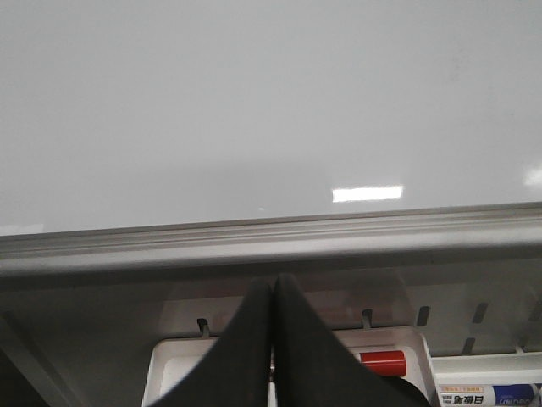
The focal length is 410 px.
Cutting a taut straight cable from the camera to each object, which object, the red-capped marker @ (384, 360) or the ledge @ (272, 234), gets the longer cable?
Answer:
the red-capped marker
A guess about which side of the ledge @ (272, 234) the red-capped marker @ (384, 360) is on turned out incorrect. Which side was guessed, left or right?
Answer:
left
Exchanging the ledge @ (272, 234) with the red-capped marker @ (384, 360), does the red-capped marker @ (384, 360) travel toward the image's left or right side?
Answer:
left
